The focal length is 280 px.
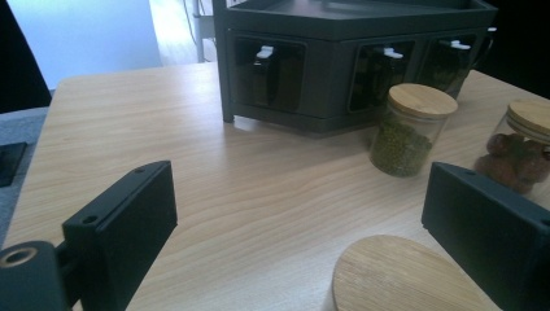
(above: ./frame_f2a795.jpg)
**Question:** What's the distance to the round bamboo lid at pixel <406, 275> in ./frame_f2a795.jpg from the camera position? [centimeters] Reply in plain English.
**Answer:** The scene depth at the round bamboo lid at pixel <406, 275> in ./frame_f2a795.jpg is 13.4 cm.

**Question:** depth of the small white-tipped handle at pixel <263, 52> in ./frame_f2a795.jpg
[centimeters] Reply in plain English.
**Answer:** The camera is separated from the small white-tipped handle at pixel <263, 52> in ./frame_f2a795.jpg by 29.7 cm.

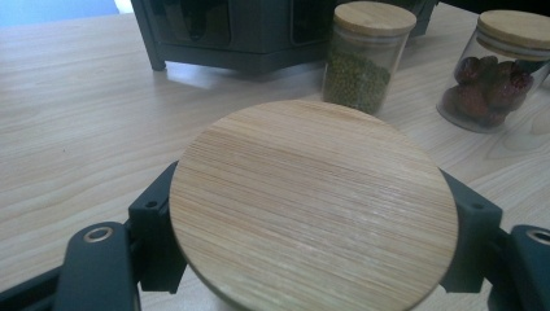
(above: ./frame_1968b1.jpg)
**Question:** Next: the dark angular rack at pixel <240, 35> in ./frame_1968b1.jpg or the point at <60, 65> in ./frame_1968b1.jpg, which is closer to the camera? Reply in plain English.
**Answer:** Of the point at <60, 65> in ./frame_1968b1.jpg and the dark angular rack at pixel <240, 35> in ./frame_1968b1.jpg, the one nearer the lens is the dark angular rack at pixel <240, 35> in ./frame_1968b1.jpg.

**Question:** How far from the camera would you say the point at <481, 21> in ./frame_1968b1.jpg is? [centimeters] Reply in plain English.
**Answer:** The depth of the point at <481, 21> in ./frame_1968b1.jpg is 22.6 cm.

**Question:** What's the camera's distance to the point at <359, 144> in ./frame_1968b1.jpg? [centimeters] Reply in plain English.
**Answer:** The point at <359, 144> in ./frame_1968b1.jpg appears at a camera distance of 7.5 cm.

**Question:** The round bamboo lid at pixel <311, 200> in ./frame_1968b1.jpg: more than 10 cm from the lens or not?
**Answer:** no

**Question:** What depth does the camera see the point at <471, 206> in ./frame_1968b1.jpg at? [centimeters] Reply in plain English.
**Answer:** From the look of it, the point at <471, 206> in ./frame_1968b1.jpg is 7.2 cm from the camera.

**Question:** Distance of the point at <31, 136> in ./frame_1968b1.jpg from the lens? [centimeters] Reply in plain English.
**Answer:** The point at <31, 136> in ./frame_1968b1.jpg has a depth from the camera of 24.0 cm.

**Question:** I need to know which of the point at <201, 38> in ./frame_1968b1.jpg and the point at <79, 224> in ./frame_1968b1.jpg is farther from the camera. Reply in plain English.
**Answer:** Out of the point at <201, 38> in ./frame_1968b1.jpg and the point at <79, 224> in ./frame_1968b1.jpg, the one further from the camera is the point at <201, 38> in ./frame_1968b1.jpg.

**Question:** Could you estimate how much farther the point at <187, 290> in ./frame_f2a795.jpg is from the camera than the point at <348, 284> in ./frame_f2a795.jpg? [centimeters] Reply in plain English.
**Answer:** The distance from the camera to the point at <187, 290> in ./frame_f2a795.jpg exceeds that to the point at <348, 284> in ./frame_f2a795.jpg by 7.9 cm.

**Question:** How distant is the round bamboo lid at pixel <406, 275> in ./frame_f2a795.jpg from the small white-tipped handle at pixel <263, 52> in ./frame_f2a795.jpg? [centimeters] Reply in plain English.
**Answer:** The estimated distance from the round bamboo lid at pixel <406, 275> in ./frame_f2a795.jpg to the small white-tipped handle at pixel <263, 52> in ./frame_f2a795.jpg is 24.4 cm.

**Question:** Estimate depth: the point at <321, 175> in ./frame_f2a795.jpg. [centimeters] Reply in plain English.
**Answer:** The camera sees the point at <321, 175> in ./frame_f2a795.jpg at a depth of 31.5 cm.

